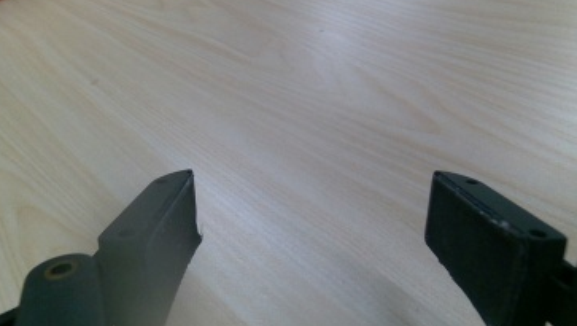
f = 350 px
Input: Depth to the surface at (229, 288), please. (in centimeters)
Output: Roughly 14.2 centimetres from the viewpoint.
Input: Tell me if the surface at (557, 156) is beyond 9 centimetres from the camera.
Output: Yes.
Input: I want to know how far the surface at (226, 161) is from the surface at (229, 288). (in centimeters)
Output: The distance is about 6.7 centimetres.
